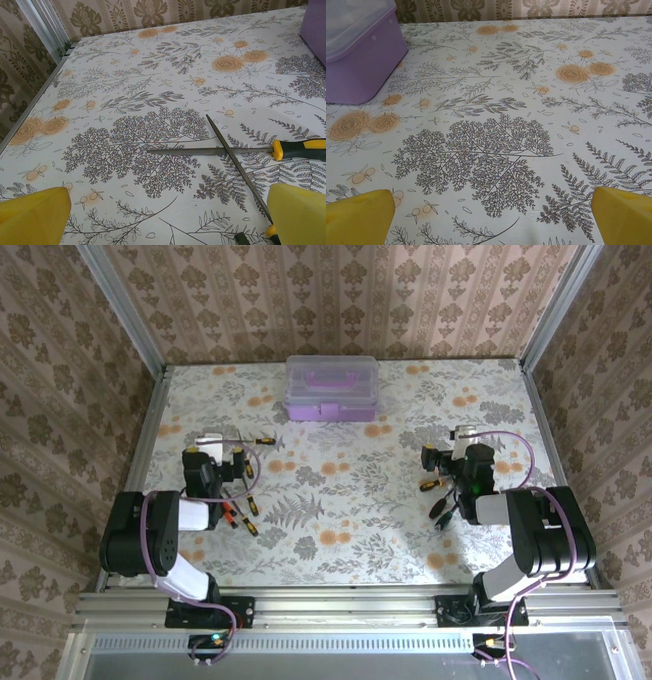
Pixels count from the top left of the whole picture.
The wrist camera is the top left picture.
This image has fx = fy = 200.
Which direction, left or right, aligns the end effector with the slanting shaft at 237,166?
right
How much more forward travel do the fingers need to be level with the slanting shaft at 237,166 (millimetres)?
67 mm
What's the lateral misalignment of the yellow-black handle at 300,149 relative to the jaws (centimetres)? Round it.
11 cm right
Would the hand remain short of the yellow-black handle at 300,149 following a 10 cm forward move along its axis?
no
